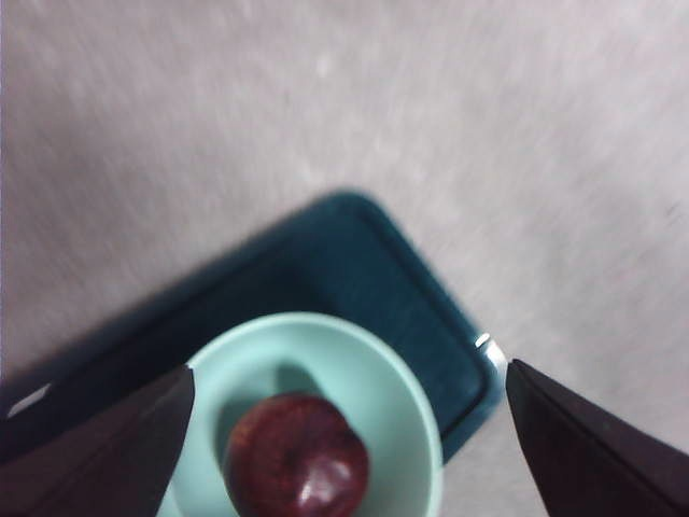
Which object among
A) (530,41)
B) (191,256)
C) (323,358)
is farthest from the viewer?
(530,41)

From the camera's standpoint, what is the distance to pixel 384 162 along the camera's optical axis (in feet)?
1.09

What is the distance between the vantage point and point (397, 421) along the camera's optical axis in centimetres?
23.7

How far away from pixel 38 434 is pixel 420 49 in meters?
0.35

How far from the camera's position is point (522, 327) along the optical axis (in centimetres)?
32.2

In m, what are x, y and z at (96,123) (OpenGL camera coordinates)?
(-0.146, 0.077, -0.280)

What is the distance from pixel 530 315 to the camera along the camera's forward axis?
328 mm

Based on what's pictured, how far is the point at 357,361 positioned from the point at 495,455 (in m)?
0.12

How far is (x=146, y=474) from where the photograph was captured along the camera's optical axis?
100mm

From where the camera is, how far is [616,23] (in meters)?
0.47

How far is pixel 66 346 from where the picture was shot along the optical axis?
9.35 inches

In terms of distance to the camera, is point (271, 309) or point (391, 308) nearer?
point (271, 309)

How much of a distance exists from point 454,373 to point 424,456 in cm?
7.6

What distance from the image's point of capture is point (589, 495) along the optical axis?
0.287 feet

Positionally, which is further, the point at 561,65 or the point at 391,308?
the point at 561,65

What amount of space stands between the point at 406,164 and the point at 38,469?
0.959 feet

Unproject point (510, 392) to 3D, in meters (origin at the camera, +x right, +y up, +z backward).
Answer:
(0.039, -0.033, -0.121)

